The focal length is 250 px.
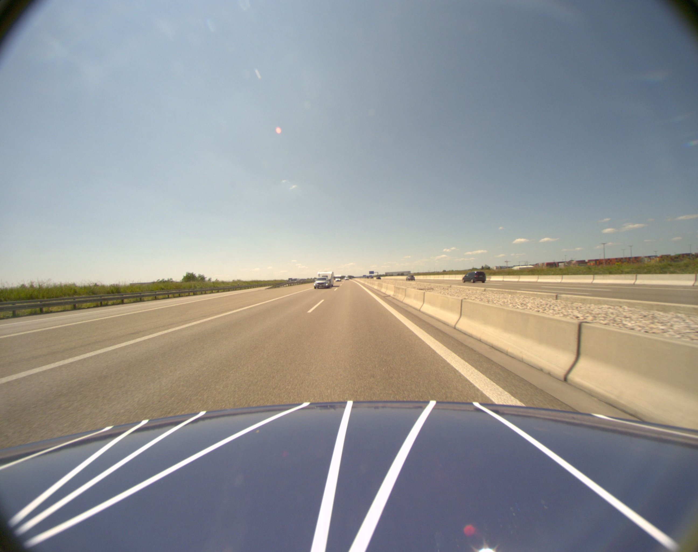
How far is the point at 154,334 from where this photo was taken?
774 centimetres

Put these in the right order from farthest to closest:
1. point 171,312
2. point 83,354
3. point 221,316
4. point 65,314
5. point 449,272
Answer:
1. point 449,272
2. point 65,314
3. point 171,312
4. point 221,316
5. point 83,354

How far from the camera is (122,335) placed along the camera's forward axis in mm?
7777

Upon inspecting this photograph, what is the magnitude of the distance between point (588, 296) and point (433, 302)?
37.3 ft

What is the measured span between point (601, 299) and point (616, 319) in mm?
11512

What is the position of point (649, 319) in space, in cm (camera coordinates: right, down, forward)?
(531, 73, 436)

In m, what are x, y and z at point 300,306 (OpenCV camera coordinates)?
(-2.88, 1.60, 14.29)

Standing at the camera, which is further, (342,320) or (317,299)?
(317,299)

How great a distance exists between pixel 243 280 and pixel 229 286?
1700 cm

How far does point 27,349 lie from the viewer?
642 cm

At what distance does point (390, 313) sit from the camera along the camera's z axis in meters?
10.6

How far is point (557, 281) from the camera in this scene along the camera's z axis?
28.2 m

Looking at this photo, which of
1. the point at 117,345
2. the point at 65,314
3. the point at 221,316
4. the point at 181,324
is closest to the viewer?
the point at 117,345

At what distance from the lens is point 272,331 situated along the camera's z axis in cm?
782

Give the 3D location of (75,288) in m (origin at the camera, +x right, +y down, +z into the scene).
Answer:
(-22.99, 0.83, 20.48)

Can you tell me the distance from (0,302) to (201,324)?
1784 cm

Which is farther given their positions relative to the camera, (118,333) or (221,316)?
(221,316)

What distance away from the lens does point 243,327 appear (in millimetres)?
8390

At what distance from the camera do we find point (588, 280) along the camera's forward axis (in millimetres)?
24563

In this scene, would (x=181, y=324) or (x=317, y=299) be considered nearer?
(x=181, y=324)

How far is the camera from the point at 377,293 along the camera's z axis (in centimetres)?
2263

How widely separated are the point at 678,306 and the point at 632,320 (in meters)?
9.85

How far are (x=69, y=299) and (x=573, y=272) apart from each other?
48.2 metres
